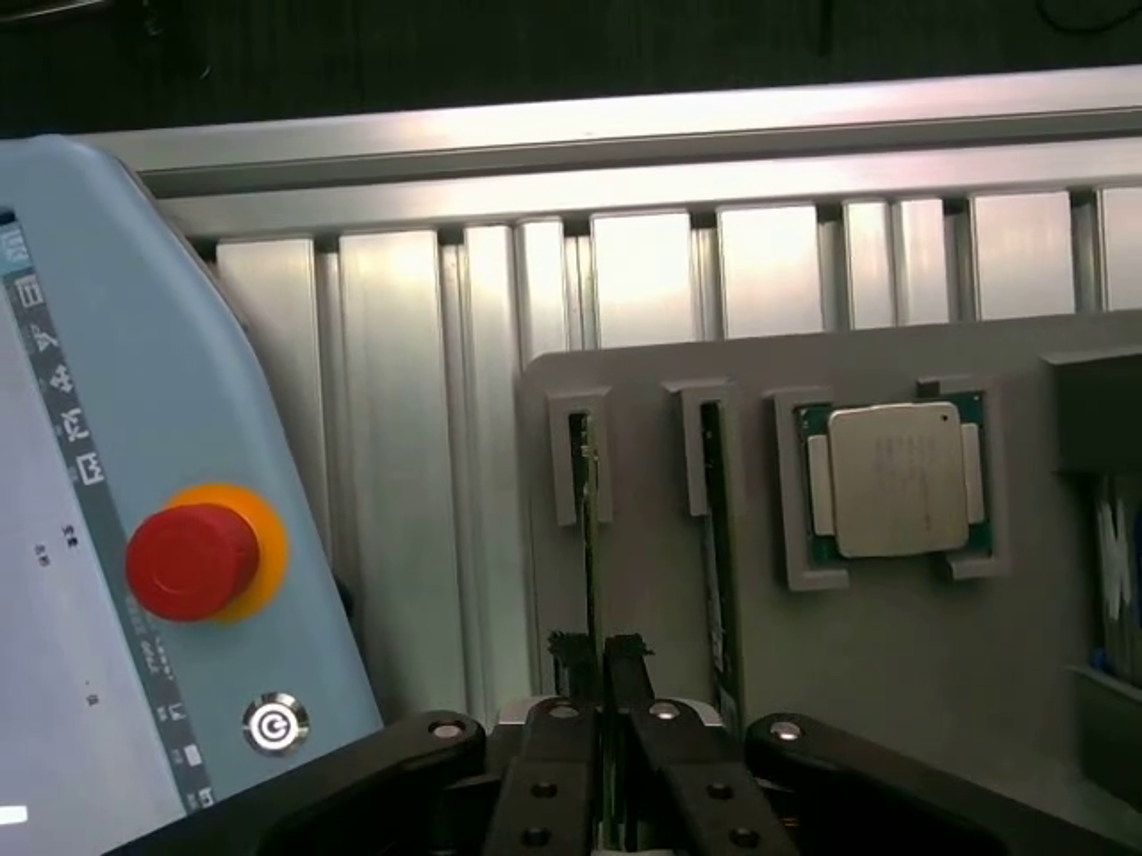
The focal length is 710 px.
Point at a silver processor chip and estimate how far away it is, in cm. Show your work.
Location: (894, 453)
Opposite edges: (894, 406), (902, 555)
Apparent size = √((902 − 894)² + (555 − 406)²) = 149 px
Real size ≈ 4.3 cm
Distance from the camera = focal length × real size ÷ apparent size = 710 × 4.3 ÷ 149 = 20.5 cm
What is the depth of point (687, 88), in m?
1.066
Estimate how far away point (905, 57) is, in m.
1.067
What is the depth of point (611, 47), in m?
1.066
